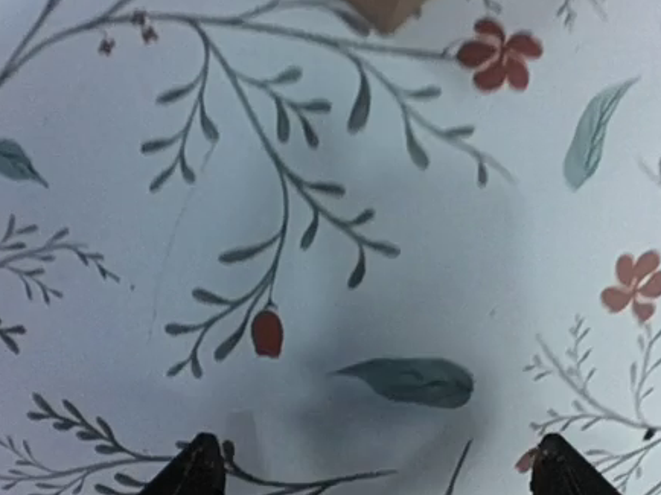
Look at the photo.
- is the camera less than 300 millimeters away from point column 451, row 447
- yep
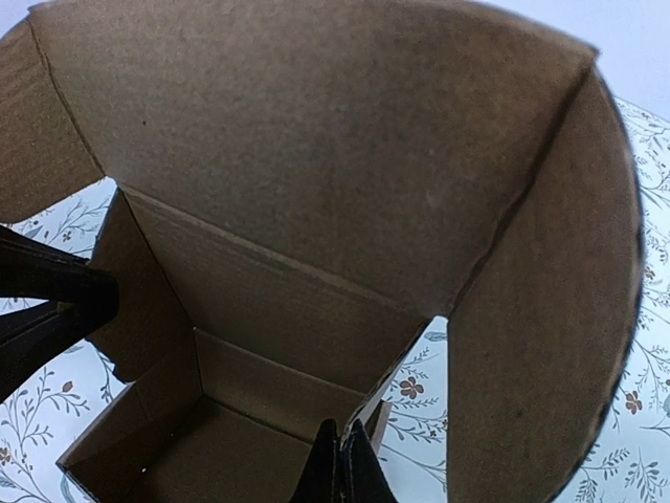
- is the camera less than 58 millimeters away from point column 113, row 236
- nope
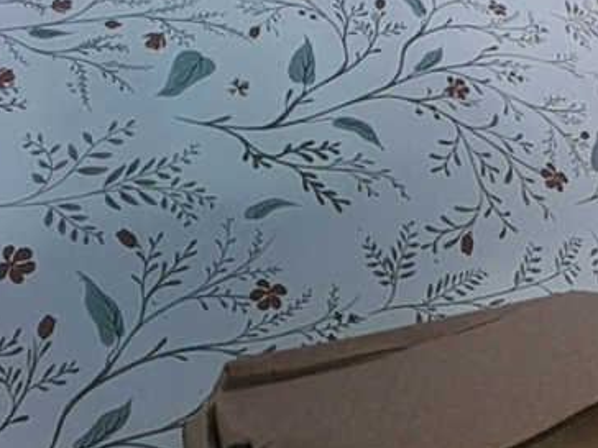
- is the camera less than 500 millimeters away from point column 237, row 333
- yep
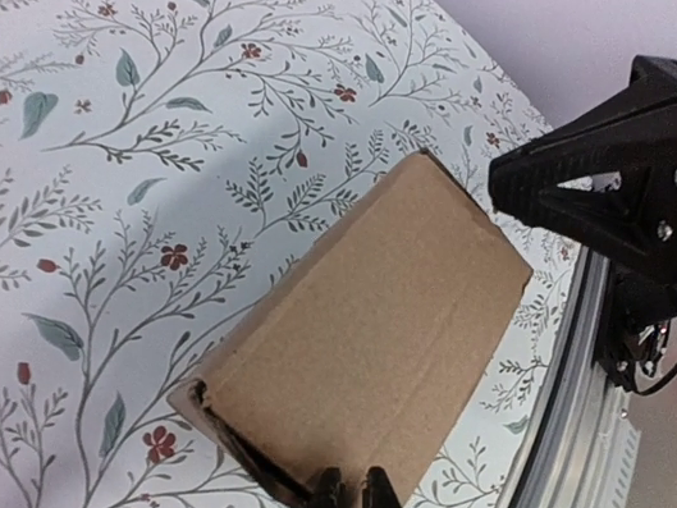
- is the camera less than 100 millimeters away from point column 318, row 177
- nope
